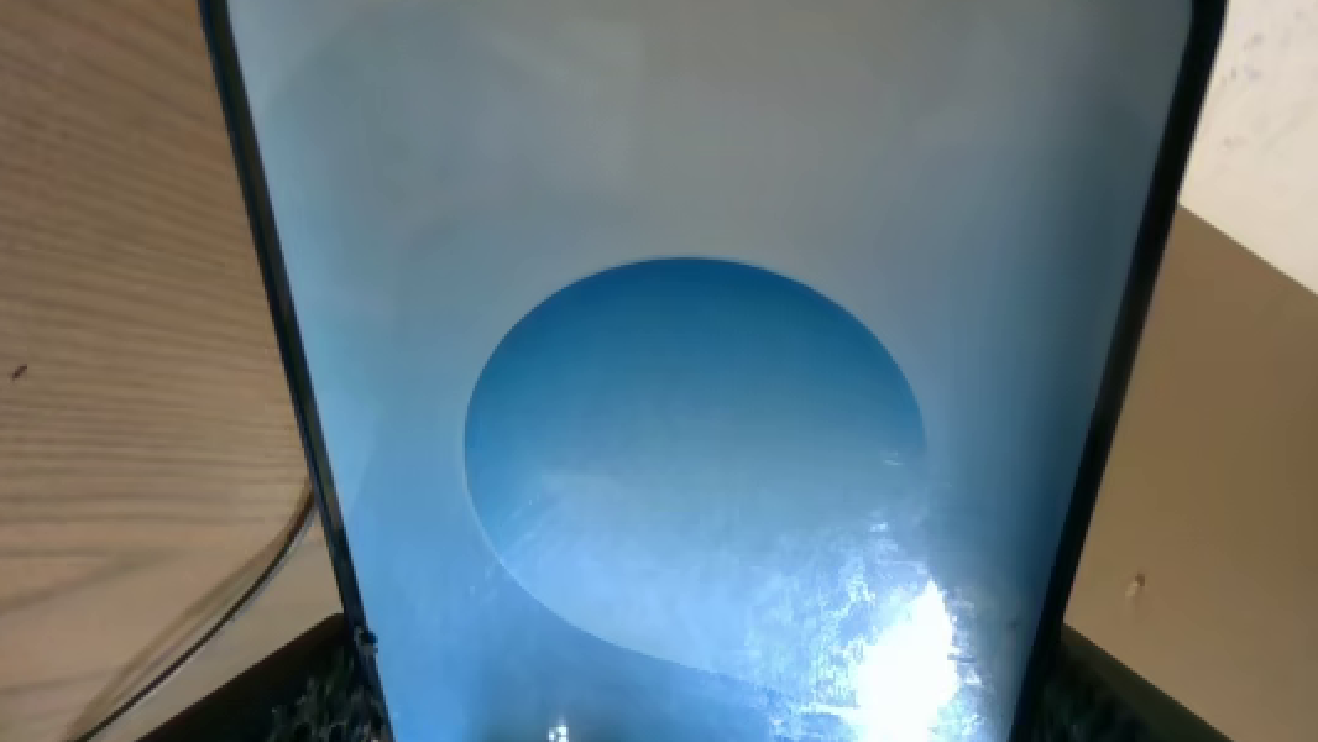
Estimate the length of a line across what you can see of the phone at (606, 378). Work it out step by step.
Real size ~ 7.7 cm
Opposite edges: (290, 378), (1126, 378)
Apparent size = 1126 - 290 = 836 px
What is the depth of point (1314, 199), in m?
0.60
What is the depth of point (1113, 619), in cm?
71.1
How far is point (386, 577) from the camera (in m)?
0.09
